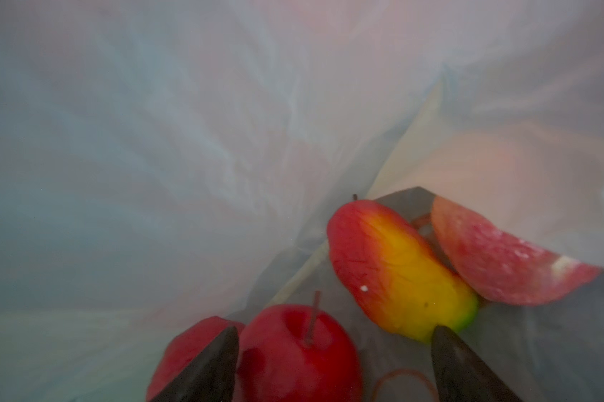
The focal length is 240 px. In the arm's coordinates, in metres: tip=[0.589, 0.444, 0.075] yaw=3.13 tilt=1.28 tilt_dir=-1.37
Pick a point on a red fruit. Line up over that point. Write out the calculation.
Red fruit: pixel (288, 373)
Spot straight below the gripper: (384, 356)
Offset right in the image ≈ -0.017 m
Offset up in the image ≈ -0.012 m
Image right, in the arm's axes = (cos(yaw), sin(yaw)) = (cos(3.13), sin(3.13)) = (-1.000, 0.012)
Image up, in the arm's axes = (-sin(yaw), cos(yaw)) = (-0.012, -1.000)
Move = offset right × image right + offset up × image up = -0.017 × (-1.000, 0.012) + (-0.012) × (-0.012, -1.000) = (0.017, 0.012) m
New position = tip + move = (0.589, 0.444) + (0.017, 0.012) = (0.606, 0.456) m
Length of the move = √(0.017² + 0.012²) = 0.021 m
Lined up to begin with (within 0.02 m)? 0.021 ≥ 0.02, so no
